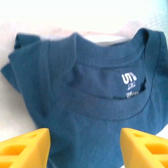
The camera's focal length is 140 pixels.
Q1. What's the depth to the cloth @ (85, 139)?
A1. 125 millimetres

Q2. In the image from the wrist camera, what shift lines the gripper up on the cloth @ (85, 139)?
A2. 1 millimetre right, then 28 millimetres down

